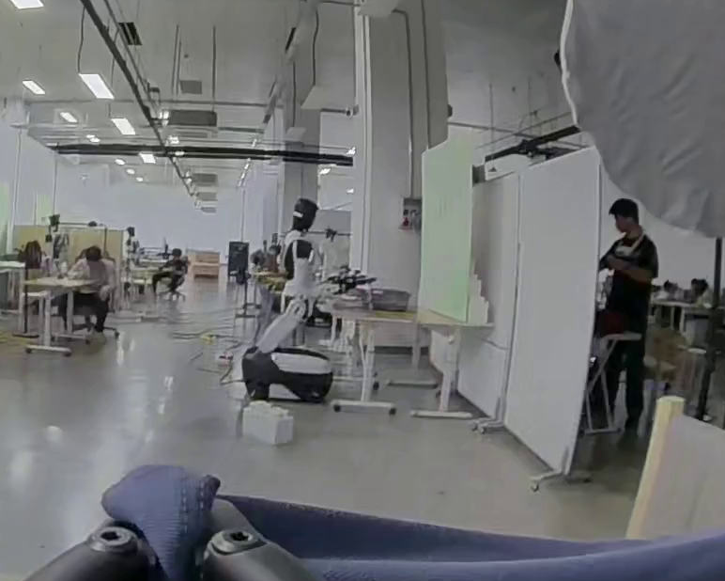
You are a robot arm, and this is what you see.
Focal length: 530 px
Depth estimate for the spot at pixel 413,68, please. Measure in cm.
619.6 cm
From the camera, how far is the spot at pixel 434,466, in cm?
303.8 cm
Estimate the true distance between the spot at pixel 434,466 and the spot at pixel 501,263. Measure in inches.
64.2 in
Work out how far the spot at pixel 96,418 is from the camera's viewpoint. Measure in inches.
122.2 in
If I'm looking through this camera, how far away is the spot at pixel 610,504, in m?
2.602 m
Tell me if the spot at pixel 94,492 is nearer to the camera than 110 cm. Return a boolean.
false
